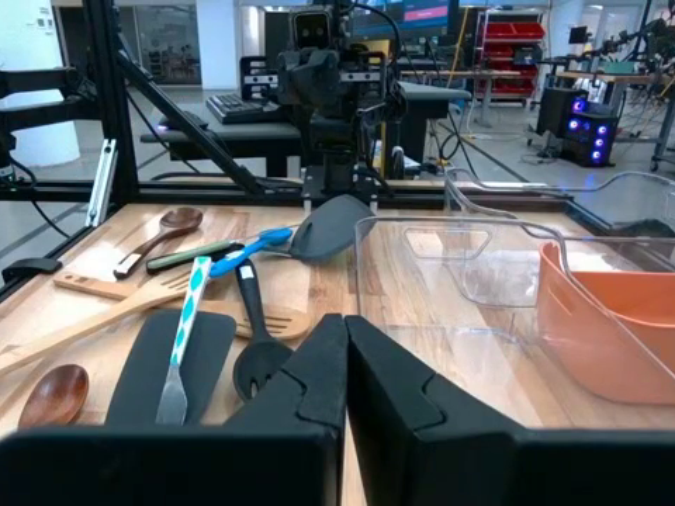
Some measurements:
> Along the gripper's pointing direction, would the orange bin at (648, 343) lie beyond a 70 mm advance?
yep
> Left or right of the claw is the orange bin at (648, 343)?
right
